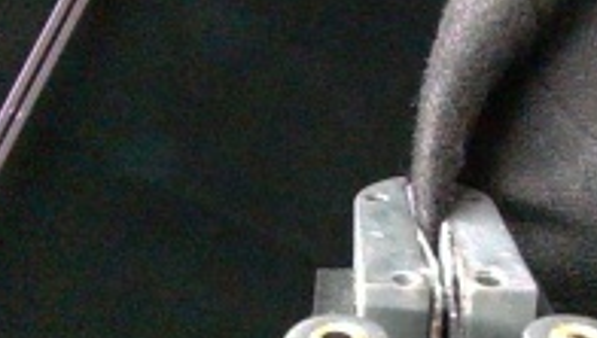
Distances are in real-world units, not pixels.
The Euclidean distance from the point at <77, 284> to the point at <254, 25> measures 2 feet.
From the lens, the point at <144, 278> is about 4 feet away.
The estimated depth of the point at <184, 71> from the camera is 4 feet.
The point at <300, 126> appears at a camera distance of 4 feet.
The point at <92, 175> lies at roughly 4 feet from the camera.
